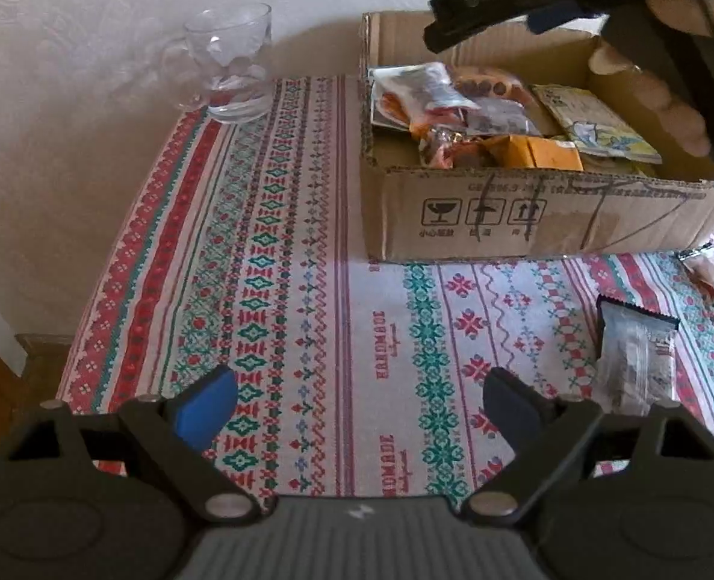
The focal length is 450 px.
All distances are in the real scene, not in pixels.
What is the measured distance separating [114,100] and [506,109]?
41.2 centimetres

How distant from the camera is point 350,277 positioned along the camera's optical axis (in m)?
0.260

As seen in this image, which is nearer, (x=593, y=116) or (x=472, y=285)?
(x=472, y=285)

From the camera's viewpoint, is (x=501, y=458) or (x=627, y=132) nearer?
(x=501, y=458)

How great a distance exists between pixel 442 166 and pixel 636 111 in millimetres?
227

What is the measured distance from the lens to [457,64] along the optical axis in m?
0.395

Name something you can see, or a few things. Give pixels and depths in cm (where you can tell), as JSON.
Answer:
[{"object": "grey snack pack", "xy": [634, 354], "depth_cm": 20.2}, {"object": "patterned tablecloth", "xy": [306, 285], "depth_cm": 25.7}, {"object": "cardboard box", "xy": [517, 218], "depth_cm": 23.3}, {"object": "glass mug", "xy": [231, 65]}]

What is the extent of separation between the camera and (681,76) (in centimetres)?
13.9

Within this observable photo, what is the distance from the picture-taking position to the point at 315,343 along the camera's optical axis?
23.1cm

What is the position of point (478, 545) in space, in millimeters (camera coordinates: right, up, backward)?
(17, -36, -53)

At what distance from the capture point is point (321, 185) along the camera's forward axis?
31.4 centimetres

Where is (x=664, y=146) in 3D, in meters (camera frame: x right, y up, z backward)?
(0.254, 0.115, -0.288)

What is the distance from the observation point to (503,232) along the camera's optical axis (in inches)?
9.52

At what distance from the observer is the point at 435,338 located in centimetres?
23.3

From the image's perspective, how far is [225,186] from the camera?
1.035 ft

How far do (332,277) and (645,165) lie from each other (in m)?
0.282

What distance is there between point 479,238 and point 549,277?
0.056 metres

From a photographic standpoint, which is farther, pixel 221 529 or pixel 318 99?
pixel 318 99
